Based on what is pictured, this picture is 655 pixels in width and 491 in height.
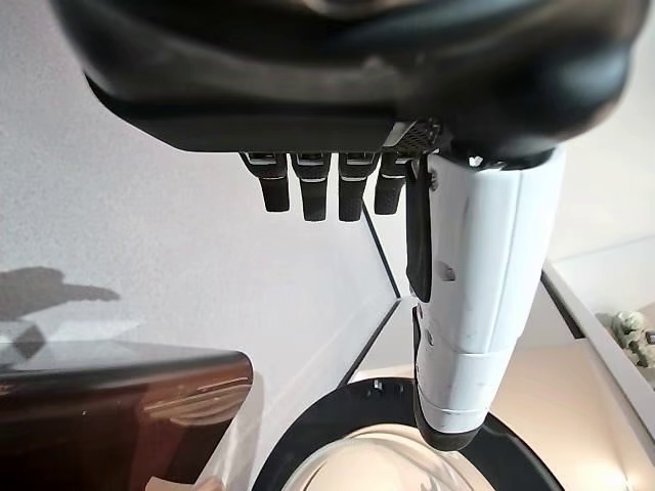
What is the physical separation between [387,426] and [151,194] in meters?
0.621

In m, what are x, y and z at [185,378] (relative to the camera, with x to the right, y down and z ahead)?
(-0.140, 0.128, 0.306)

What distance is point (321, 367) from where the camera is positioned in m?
1.027

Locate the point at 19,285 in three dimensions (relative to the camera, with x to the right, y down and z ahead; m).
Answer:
(-0.450, 0.063, 0.464)

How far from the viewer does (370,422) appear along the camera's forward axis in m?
0.418

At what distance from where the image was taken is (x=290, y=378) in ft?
2.926

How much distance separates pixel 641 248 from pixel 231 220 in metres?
1.553

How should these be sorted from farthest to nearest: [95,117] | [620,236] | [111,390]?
[620,236] > [95,117] > [111,390]

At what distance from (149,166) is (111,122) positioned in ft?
0.345

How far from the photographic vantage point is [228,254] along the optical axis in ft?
2.706

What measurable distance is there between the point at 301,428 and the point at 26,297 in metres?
0.435

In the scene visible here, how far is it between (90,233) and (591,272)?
164.8 centimetres

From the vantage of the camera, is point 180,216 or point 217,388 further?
point 180,216

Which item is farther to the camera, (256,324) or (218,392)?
(256,324)

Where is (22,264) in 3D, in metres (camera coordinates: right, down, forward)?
(-0.453, 0.033, 0.470)

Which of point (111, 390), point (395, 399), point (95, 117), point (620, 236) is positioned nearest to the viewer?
point (111, 390)

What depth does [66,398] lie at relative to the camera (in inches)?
9.09

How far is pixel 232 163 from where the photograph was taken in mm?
936

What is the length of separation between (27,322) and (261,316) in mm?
477

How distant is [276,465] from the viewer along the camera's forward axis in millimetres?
434

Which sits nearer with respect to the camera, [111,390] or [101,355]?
[111,390]

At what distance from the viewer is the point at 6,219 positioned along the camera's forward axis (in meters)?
0.463

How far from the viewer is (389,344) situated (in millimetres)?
1208
